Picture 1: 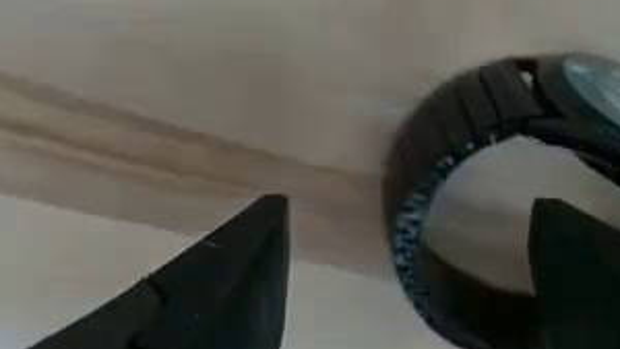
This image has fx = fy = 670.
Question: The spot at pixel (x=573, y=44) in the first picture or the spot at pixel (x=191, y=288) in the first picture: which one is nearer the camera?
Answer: The spot at pixel (x=191, y=288) in the first picture

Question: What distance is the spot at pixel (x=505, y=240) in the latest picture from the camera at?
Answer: 13.3 cm

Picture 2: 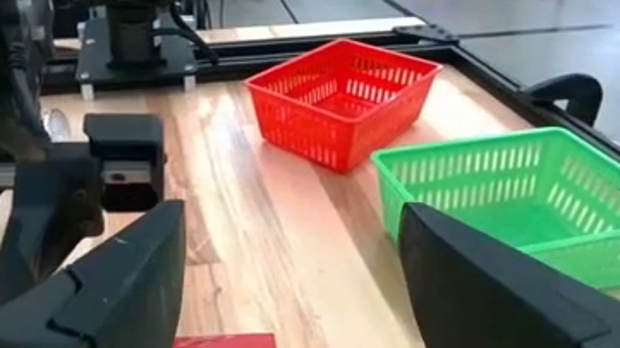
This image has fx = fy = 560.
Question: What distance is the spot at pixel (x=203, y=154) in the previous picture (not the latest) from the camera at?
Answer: 11.9 cm

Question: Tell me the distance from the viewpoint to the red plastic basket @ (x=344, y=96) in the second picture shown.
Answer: 57.8 cm

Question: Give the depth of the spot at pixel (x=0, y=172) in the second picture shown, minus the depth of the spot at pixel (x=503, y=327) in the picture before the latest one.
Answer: 10.3 cm

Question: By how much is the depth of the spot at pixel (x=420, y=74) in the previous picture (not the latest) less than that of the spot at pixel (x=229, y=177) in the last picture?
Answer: 33.1 cm

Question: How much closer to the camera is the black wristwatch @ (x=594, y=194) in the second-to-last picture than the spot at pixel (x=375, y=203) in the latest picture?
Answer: 30.1 cm

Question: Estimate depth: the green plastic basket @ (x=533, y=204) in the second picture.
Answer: 43.4 cm

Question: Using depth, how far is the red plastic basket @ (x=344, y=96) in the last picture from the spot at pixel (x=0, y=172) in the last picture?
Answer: 39.6 cm

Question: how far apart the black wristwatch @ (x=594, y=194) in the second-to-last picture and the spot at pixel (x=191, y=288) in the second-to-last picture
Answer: 9.0 cm

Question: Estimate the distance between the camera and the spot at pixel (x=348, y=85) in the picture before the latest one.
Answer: 11.7 cm

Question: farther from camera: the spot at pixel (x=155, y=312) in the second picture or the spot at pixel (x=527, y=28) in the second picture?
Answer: The spot at pixel (x=527, y=28) in the second picture

